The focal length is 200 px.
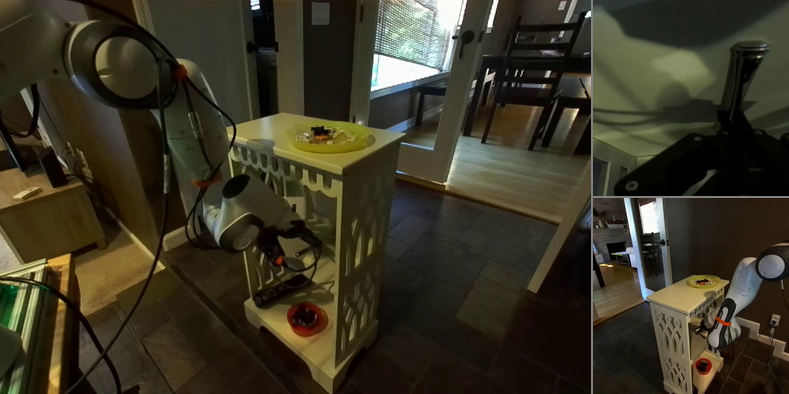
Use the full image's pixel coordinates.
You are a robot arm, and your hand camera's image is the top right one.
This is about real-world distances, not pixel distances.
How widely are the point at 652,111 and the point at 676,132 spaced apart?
0.055 meters

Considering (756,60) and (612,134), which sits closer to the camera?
(756,60)

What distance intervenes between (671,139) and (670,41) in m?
0.149

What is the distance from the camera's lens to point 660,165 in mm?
97

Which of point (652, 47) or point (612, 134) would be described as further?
point (612, 134)

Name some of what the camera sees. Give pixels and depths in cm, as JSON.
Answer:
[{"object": "silver spoon", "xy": [740, 74], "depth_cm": 11.9}]

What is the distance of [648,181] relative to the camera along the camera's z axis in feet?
0.285

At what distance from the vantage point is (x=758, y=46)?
10.1 centimetres

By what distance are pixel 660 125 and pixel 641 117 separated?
2.5 cm

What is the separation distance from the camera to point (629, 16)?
0.086m

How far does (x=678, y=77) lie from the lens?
0.409ft

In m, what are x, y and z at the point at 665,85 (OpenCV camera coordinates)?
(-0.017, -0.008, 0.132)

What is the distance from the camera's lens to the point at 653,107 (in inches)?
6.25

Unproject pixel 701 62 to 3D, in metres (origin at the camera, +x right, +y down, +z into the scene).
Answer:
(0.006, -0.020, 0.113)

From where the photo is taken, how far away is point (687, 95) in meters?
0.144

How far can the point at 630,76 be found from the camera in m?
0.122

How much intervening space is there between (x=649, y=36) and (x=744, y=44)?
0.154 feet
